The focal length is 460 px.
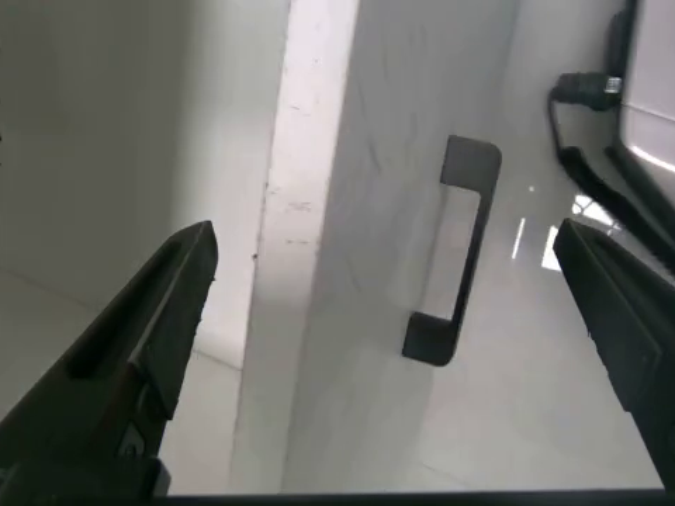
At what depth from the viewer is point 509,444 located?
2.141ft

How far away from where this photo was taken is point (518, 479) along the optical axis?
630 mm

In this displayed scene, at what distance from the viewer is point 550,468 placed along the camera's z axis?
0.63m

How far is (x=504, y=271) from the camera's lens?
627mm

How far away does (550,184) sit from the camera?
1.956 feet

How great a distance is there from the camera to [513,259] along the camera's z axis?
623 mm

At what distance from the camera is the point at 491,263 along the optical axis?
0.63m
